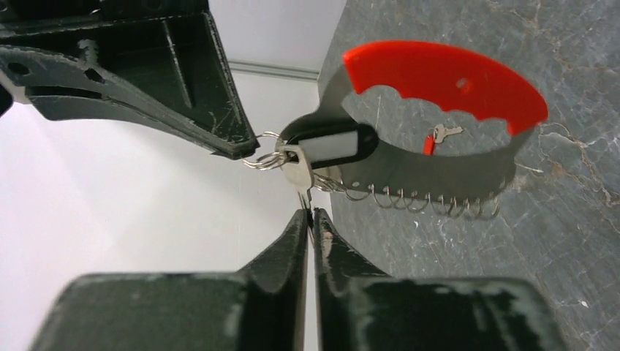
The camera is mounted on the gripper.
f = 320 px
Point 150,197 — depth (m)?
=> 0.75 meters
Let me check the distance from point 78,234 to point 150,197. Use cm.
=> 16 centimeters
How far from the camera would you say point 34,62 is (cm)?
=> 14 centimeters
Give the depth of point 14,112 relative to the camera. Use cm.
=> 75 centimeters
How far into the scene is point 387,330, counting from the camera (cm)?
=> 3 centimeters
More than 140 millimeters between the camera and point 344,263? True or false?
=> false
